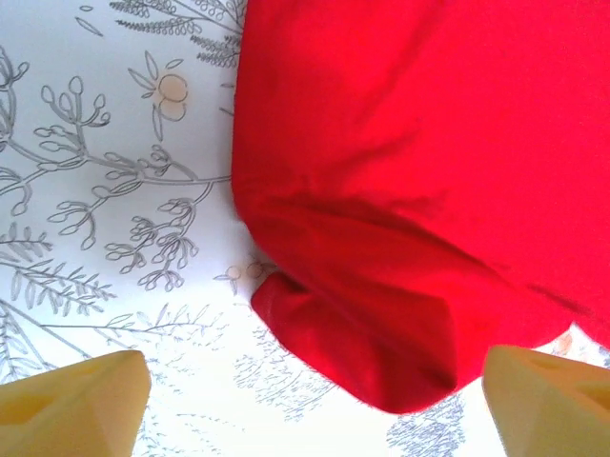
Straight-line range from the fingertips to the red cloth at x=422, y=164: 0.129 meters.
For a straight-on approach to the wallpaper at x=128, y=251, shift the end effector 0.070 meters to the left and 0.003 meters up.
The axial distance from the jaws to the wallpaper at x=128, y=251 is 0.053 meters.
